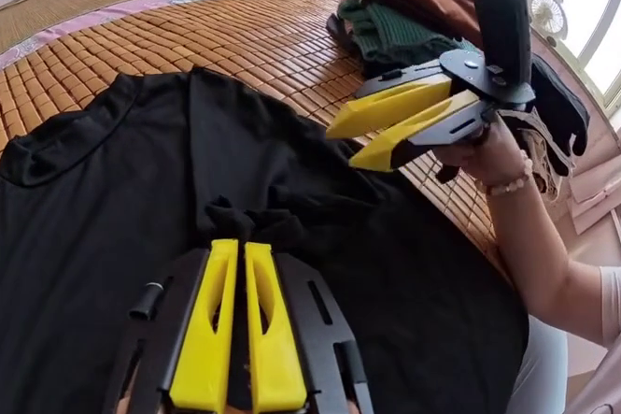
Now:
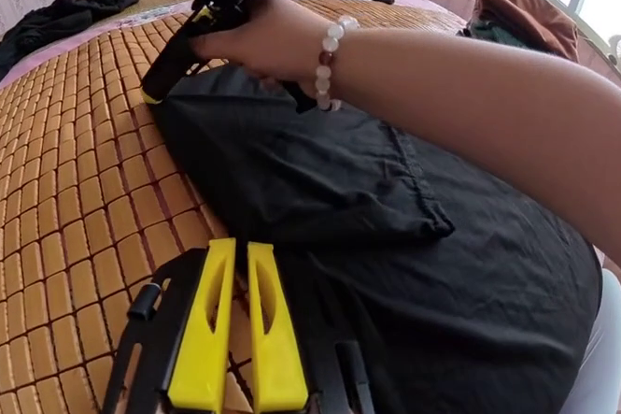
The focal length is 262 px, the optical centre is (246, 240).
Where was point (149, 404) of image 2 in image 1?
on the gripper
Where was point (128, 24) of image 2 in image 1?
out of view
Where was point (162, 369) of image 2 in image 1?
on the gripper
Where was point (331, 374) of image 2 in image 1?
on the gripper
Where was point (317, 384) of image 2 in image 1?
on the gripper
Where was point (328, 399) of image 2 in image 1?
on the gripper
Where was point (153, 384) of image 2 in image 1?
on the gripper
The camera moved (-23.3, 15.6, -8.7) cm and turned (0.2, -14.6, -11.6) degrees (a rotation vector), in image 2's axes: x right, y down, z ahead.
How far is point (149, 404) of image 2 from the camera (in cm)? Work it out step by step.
Same point in image 1: it moves with the camera, so can't triangulate
Estimated depth: about 5.7 cm
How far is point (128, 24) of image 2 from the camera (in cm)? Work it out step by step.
Same point in image 1: out of view, so can't triangulate
Estimated depth: about 51.8 cm
